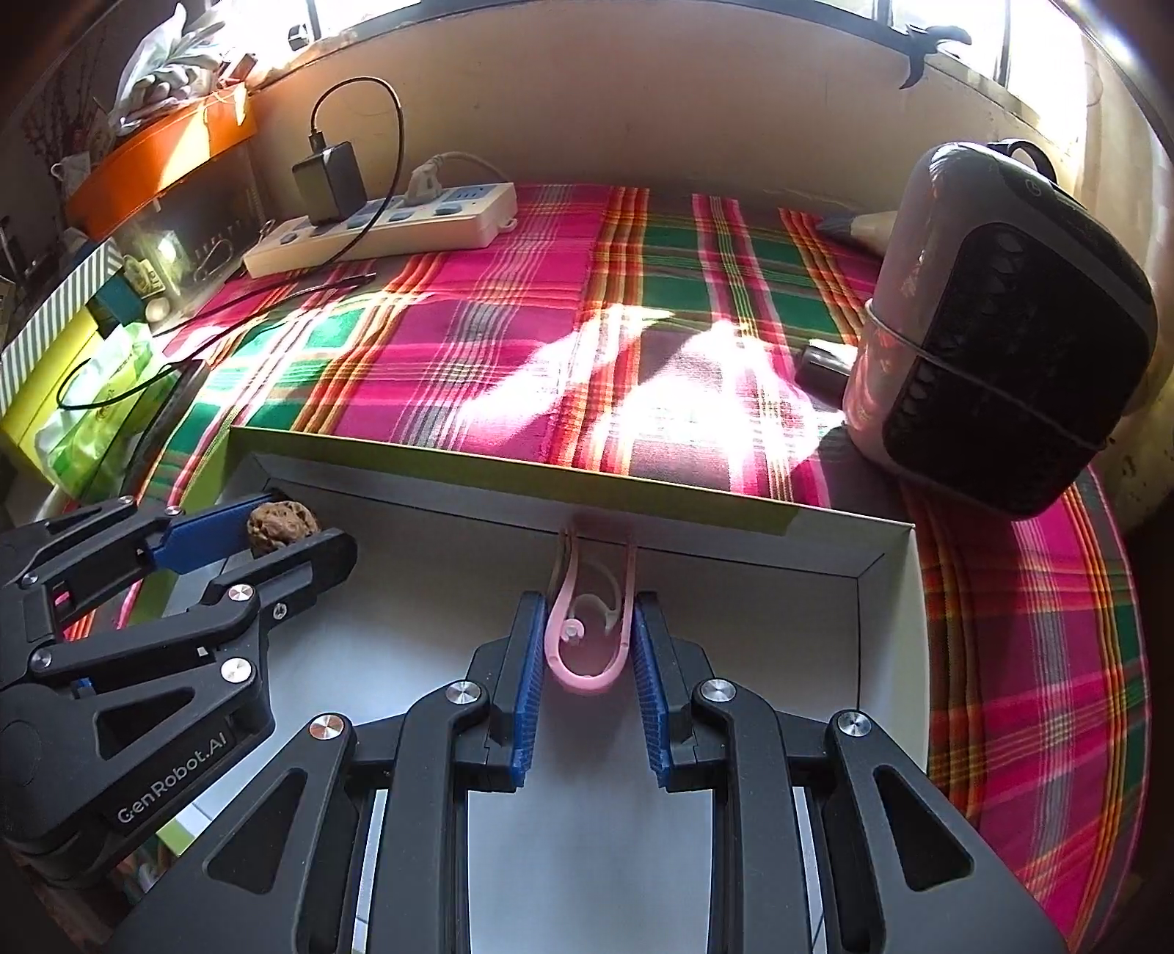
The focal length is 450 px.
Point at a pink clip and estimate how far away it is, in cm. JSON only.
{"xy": [564, 627], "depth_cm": 11.1}
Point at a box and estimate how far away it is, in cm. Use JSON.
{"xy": [805, 604], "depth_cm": 12.7}
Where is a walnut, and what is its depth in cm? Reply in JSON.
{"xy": [279, 525], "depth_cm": 11.8}
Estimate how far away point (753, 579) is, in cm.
13.2
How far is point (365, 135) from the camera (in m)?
0.321
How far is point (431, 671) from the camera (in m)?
0.122
